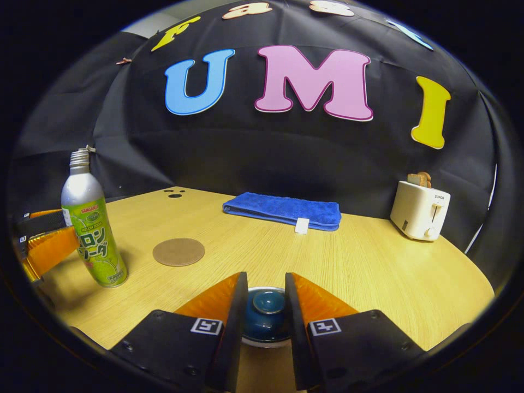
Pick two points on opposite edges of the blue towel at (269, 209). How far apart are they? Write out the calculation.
Actual span ≈ 37.8 cm
Opposite edges: (223, 204), (340, 217)
Span in pixels = √((340 - 223)² + (217 - 204)²) = 118 px
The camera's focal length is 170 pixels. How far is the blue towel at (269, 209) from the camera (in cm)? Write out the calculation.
Distance = focal length × actual span / span in pixels = 170 × 37.8 / 118 = 54.5 cm
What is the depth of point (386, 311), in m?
0.155
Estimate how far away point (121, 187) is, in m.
0.653
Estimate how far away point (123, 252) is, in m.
0.235
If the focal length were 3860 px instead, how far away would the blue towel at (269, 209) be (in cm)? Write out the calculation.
Distance = focal length × actual span / span in pixels = 3860 × 37.8 / 118 = 1236.5 cm
